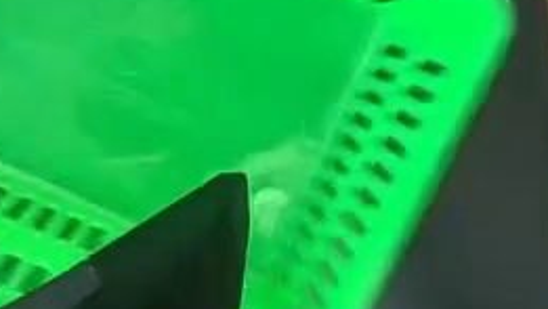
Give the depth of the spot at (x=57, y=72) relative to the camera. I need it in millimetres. Approximately 197mm.
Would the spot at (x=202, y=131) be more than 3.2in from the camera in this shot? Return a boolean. true
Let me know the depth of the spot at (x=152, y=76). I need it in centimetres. About 19.9cm.
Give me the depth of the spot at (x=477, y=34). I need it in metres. It's 0.146m away.
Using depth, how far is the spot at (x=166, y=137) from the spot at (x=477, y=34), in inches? 3.8in or so.
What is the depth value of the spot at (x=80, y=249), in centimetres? Depth: 18.8cm.
